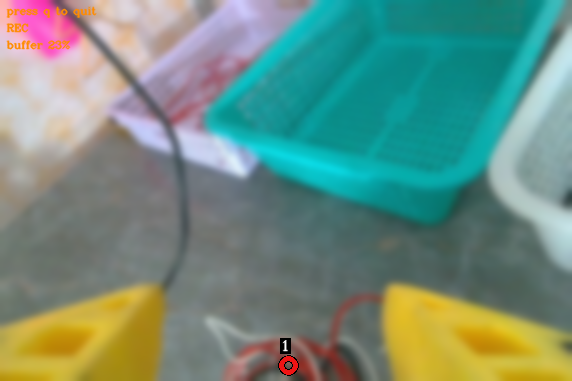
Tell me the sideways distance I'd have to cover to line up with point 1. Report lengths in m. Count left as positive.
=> -0.011
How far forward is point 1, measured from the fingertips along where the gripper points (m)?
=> 0.114
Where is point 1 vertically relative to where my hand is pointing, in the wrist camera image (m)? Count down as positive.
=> 0.186
